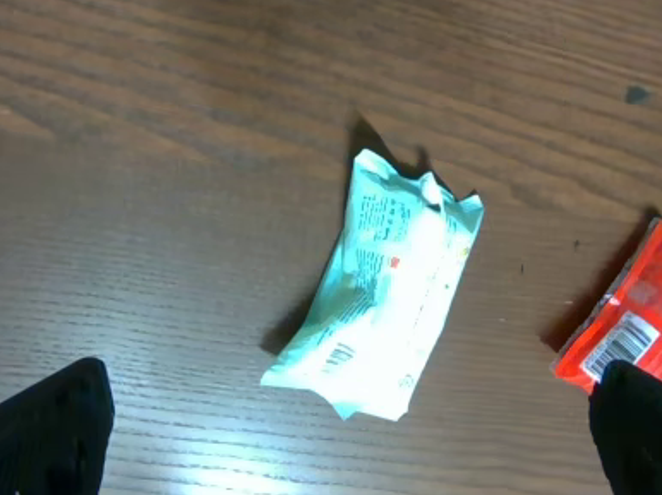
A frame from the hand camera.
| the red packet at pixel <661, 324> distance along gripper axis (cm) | 17.6 |
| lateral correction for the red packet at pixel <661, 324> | right |
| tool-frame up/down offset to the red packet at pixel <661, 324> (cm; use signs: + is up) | -13.0 |
